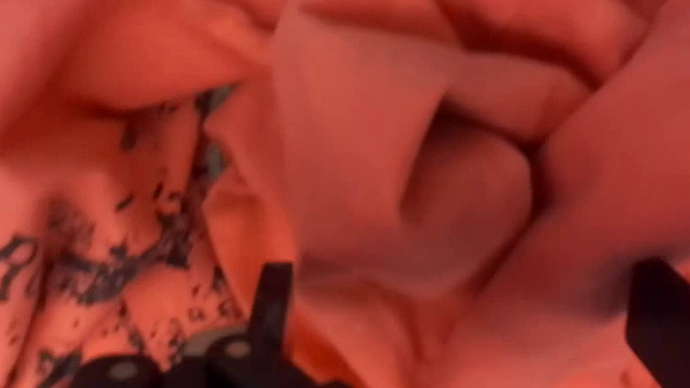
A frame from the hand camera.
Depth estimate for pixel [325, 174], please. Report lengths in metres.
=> The range from the camera to pixel [325, 174] is 0.160 metres.
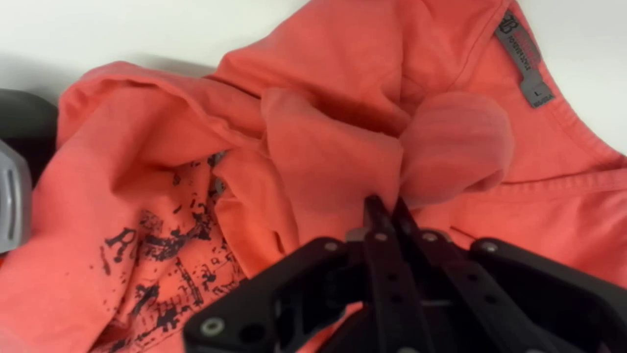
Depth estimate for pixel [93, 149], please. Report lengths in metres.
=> The range from the camera to pixel [93, 149] is 0.189 metres.
